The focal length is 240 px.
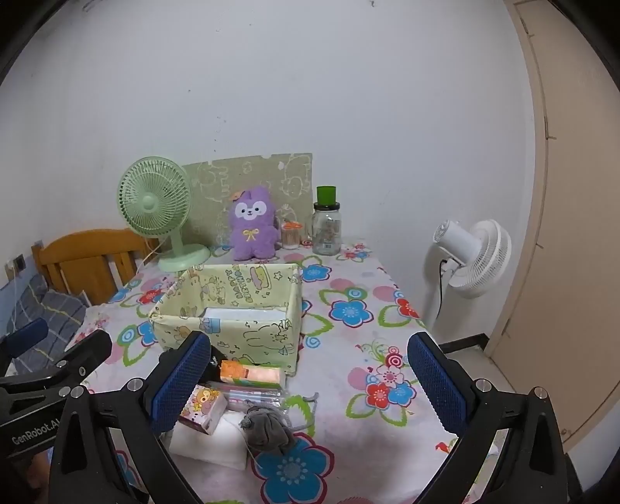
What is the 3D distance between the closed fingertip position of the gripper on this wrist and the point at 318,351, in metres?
0.228

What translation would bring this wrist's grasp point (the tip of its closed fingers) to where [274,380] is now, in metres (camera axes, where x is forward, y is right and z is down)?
(0.109, -0.038, 0.089)

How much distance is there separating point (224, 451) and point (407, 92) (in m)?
0.961

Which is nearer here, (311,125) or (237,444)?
(237,444)

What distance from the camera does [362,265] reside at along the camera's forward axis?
0.598 m

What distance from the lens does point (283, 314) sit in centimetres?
40.8

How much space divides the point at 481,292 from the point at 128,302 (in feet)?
3.226

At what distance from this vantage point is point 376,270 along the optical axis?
1.872 ft

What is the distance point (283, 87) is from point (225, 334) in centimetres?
69.3

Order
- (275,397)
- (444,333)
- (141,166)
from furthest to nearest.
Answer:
(444,333), (141,166), (275,397)

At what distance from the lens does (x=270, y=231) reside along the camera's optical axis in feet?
2.125

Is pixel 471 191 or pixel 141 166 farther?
pixel 471 191

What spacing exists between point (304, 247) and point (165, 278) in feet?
1.357

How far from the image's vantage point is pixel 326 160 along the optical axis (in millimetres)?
683

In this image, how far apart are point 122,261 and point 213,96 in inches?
26.99

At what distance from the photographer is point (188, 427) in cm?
19.2

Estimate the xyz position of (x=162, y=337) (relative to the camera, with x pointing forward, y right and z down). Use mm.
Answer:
(267, -196, 96)

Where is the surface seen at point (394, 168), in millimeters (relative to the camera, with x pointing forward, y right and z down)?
(701, 282, -320)

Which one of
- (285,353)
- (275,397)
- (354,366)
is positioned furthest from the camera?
(354,366)

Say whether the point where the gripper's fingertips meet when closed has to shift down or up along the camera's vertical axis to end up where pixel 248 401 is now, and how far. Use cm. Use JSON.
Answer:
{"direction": "down", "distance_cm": 11.8}

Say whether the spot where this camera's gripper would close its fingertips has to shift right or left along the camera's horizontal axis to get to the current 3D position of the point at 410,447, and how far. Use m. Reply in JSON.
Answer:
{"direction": "right", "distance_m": 0.110}

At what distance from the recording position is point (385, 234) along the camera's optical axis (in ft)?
2.616

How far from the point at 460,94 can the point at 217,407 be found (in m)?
1.096

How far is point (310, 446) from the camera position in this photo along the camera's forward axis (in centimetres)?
20.2

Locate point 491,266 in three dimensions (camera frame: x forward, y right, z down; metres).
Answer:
(0.543, 0.532, 0.004)

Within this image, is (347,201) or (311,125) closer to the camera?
(311,125)

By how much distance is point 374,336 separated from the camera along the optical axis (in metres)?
0.361
